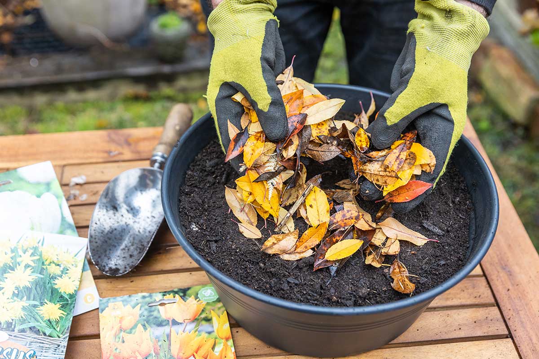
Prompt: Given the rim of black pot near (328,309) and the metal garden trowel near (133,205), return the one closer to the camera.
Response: the rim of black pot

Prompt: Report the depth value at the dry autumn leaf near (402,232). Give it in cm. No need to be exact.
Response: approximately 72 centimeters

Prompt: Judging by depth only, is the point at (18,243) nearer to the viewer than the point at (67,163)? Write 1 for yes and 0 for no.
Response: 1

